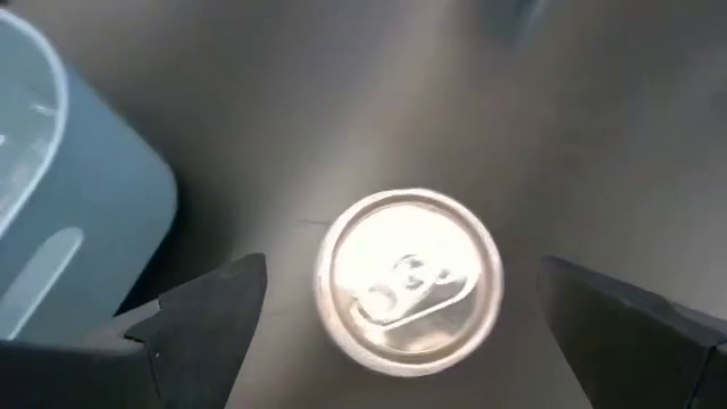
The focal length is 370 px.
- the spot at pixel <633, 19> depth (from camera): 266 millimeters
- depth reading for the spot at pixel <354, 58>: 266 millimeters
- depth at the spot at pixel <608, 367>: 78 millimeters
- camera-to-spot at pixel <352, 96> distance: 259 millimeters
